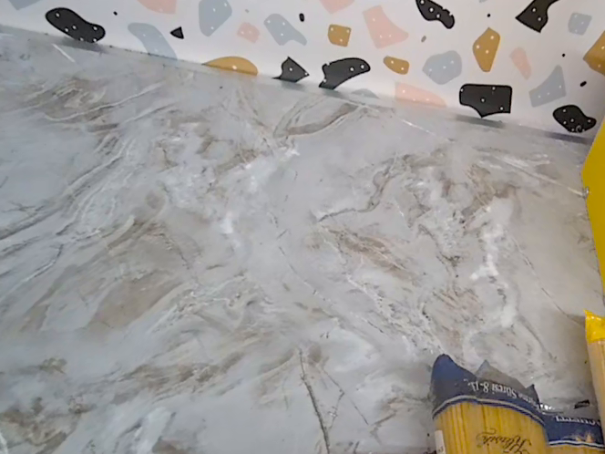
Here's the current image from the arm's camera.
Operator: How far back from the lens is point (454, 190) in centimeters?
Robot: around 53 cm
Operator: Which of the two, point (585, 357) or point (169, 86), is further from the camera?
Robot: point (169, 86)
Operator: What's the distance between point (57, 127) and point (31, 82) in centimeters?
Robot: around 6 cm
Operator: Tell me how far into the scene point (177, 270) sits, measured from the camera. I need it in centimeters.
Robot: around 45 cm
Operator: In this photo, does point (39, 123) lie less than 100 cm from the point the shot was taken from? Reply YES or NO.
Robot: YES
